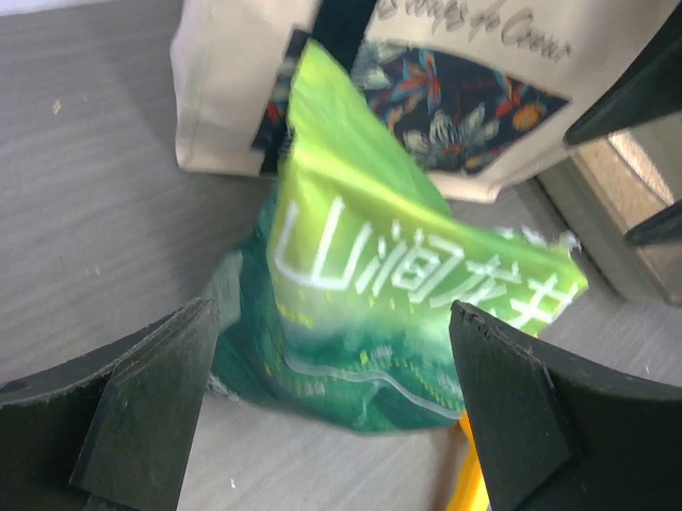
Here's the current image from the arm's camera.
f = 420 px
Estimate the camera's range to the point at (278, 452). -> 32.2 cm
Say which is nearer to the lens: the point at (364, 36) or the point at (250, 120). -> the point at (364, 36)
Please identify which of the point at (645, 279) and the point at (360, 19) is nearest the camera. -> the point at (360, 19)
distance camera the point at (52, 450) -> 6.3 cm
Report the depth value at the point at (76, 300). -> 30.0 cm
How far off is the point at (250, 120) from the point at (76, 300)? -> 18.3 cm
In the actual world, the point at (360, 19) is how far from the point at (52, 450)? -> 25.6 cm
